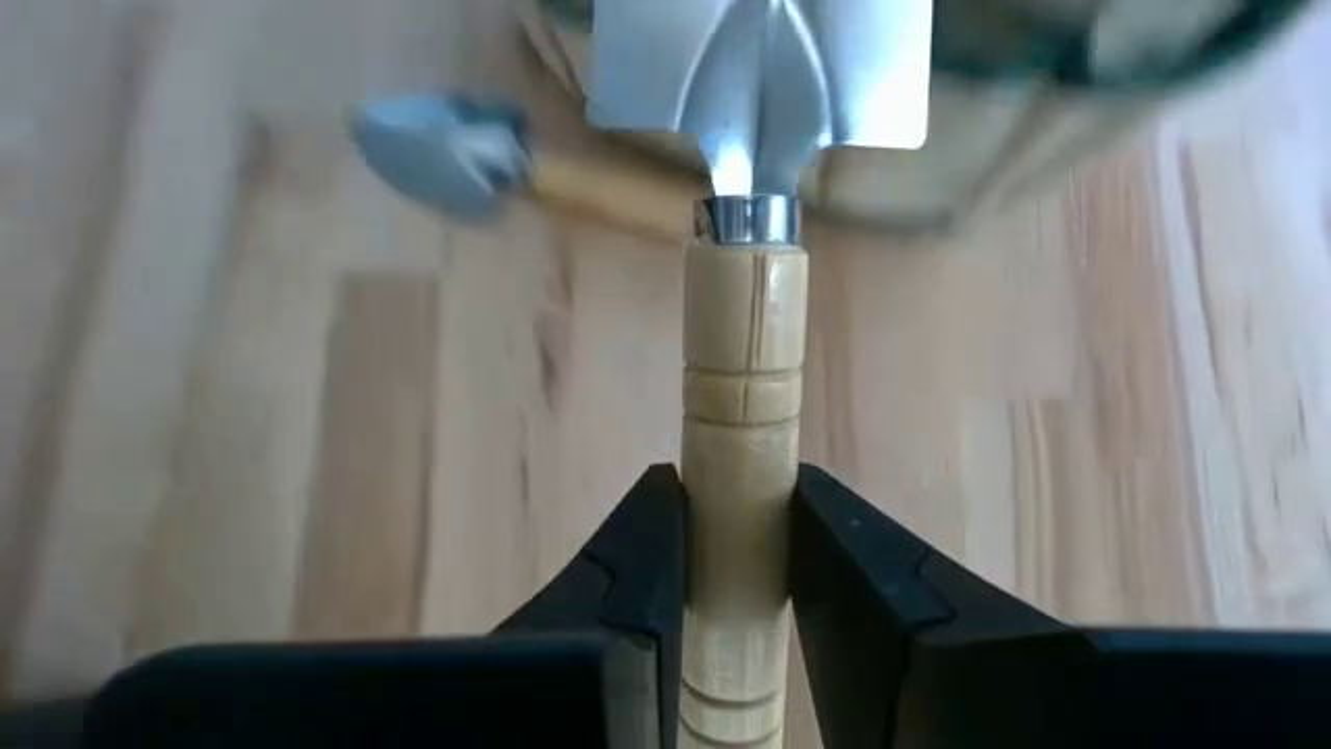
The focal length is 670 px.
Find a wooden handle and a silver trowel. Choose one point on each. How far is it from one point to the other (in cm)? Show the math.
Wooden handle: pixel (745, 281), depth ~ 8.7 cm
Silver trowel: pixel (783, 80), depth ~ 8.7 cm
Gap across the image ~ 2.7 cm
Depth gap = 8.7 - 8.7 = 0.0 cm
Distance = sqrt(gap across the image**2 + depth gap**2) = sqrt(2.7**2 + 0.0**2) = 2.7 cm
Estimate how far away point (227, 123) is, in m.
0.260
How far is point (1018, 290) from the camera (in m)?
0.233
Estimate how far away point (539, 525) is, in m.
0.221
